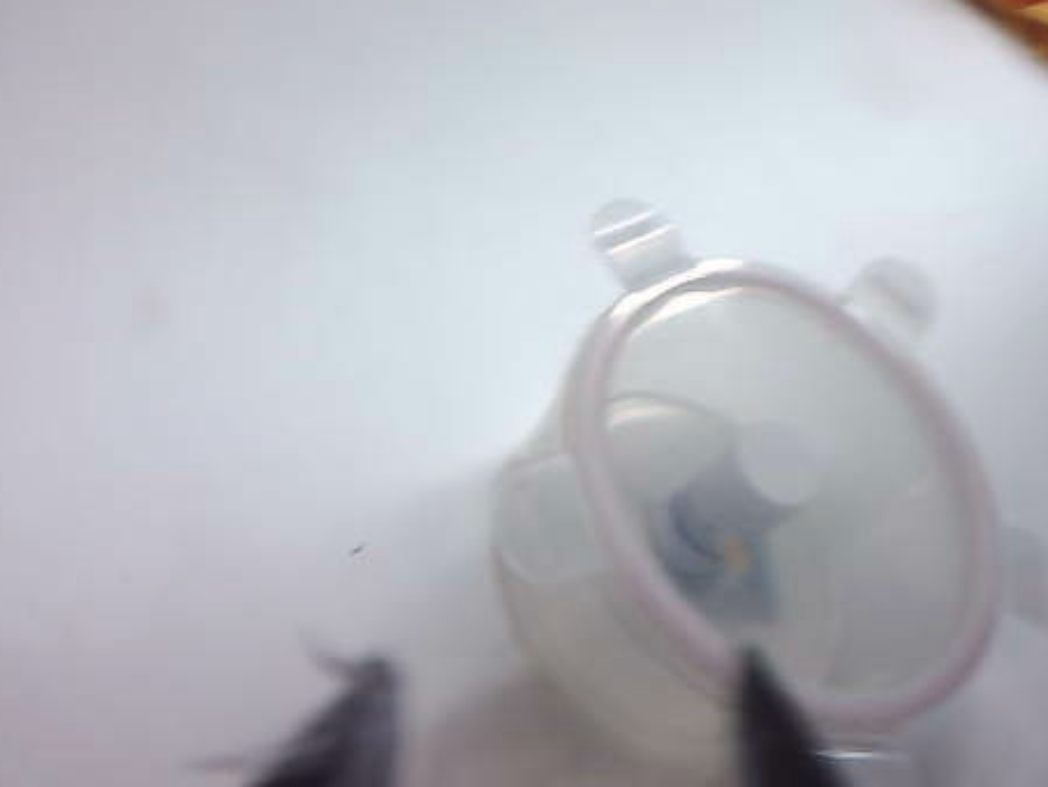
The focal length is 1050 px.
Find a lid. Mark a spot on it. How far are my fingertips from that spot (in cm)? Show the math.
Where the fingertips would meet: pixel (567, 692), depth ≈ 9.5 cm
Lid: pixel (785, 489), depth ≈ 34.2 cm
Ahead = object depth − fingertip depth = 34.2 − 9.5 = 24.7 cm
Right of the fingertips ≈ 4.7 cm
Down from the fingertips ≈ 3.3 cm
Total distance = √(ahead² + right² + down²) = √(24.7² + 4.7² + 3.3²) = 25.4 cm
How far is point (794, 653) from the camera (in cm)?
38.9
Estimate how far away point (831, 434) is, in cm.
40.0
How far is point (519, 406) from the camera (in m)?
0.394
